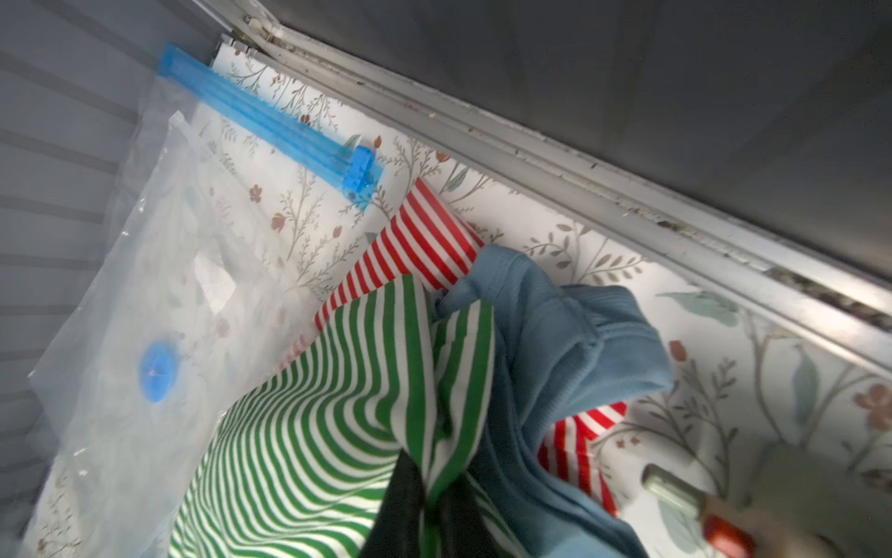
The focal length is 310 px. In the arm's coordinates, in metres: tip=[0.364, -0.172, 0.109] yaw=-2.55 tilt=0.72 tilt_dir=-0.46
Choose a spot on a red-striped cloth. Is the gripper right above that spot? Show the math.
Red-striped cloth: at (425, 242)
Going straight down, the gripper lands at: (433, 452)
Offset right in the picture ≈ -0.035 m
Offset up in the picture ≈ 0.079 m
Picture right, in the arm's axes = (cos(yaw), sin(yaw)) = (cos(-2.55), sin(-2.55)) = (-0.830, -0.558)
Picture up, in the arm's axes = (-sin(yaw), cos(yaw)) = (0.558, -0.830)
Move = offset right * picture right + offset up * picture up = -0.035 * (-0.830, -0.558) + 0.079 * (0.558, -0.830) = (0.073, -0.046) m
Goal = tip + move = (0.364, -0.172) + (0.073, -0.046) = (0.437, -0.218) m
Distance to move = sqrt(0.073^2 + (-0.046)^2) = 0.086 m
Lined up (within 0.02 m)? 0.086 >= 0.02, so no
